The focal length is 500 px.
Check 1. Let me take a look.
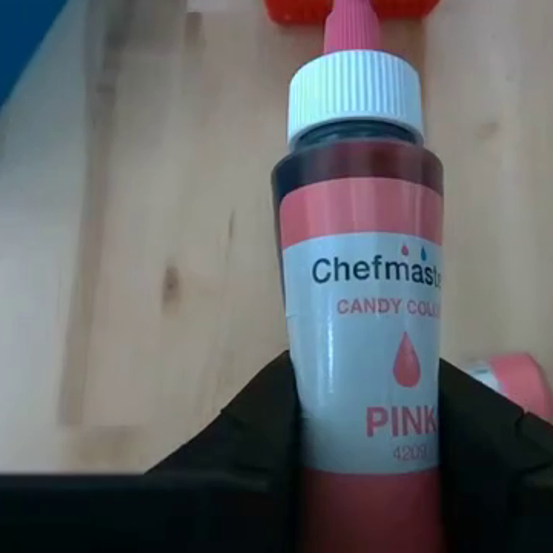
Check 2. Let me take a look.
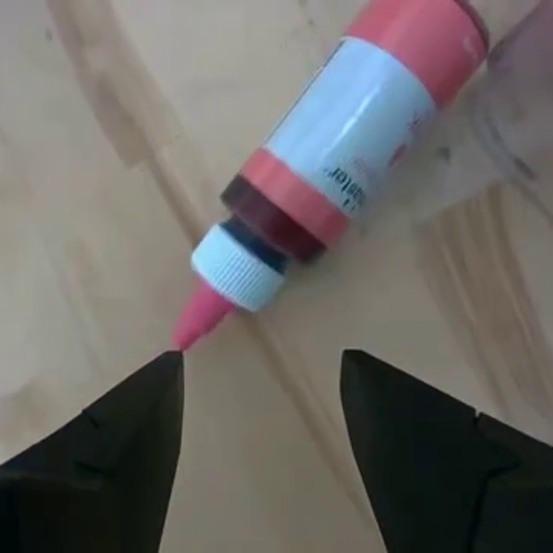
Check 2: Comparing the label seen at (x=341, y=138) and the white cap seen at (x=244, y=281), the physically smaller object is the white cap.
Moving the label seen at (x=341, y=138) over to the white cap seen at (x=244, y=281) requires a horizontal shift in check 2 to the left.
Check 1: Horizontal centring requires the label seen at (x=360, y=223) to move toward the left.
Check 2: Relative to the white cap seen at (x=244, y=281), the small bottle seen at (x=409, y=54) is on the right in the image.
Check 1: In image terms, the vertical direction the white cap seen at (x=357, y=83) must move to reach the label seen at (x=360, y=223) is down.
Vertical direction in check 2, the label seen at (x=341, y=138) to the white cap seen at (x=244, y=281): down.
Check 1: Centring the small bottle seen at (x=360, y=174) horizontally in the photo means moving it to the left.
